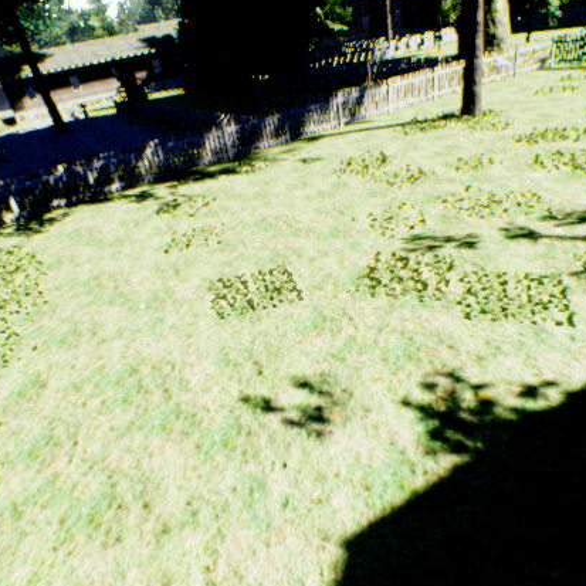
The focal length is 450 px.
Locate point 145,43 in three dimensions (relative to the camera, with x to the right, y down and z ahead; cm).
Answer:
(-1832, -3073, 5835)

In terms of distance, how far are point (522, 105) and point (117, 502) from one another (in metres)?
18.6

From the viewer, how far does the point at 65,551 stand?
4.06 meters

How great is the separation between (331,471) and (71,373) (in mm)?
4348

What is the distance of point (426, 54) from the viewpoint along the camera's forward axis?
136ft

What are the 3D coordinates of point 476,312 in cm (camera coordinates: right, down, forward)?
(255, 30, 635)

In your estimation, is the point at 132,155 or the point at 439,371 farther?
the point at 132,155

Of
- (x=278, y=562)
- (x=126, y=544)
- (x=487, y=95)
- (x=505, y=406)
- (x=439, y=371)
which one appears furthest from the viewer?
(x=487, y=95)

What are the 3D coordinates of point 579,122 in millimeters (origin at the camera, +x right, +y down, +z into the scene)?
(8472, -4979, 13934)

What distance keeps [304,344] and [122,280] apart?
15.9ft

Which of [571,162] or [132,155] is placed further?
[132,155]

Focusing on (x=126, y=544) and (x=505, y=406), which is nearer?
(x=126, y=544)

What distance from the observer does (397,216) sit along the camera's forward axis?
32.5 ft

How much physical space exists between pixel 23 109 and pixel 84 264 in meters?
54.2

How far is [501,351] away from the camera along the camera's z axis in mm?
5558

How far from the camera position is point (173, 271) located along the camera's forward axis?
9.31 meters

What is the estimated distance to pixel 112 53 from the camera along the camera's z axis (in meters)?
56.1

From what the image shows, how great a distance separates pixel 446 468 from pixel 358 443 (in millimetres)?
889

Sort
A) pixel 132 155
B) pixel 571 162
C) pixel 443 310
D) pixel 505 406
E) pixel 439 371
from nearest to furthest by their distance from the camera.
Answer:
1. pixel 505 406
2. pixel 439 371
3. pixel 443 310
4. pixel 571 162
5. pixel 132 155

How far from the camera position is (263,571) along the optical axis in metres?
3.62

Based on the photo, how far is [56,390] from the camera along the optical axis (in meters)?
6.33

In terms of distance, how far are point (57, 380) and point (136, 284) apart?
9.60 feet

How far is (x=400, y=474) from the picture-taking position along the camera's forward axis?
4235mm
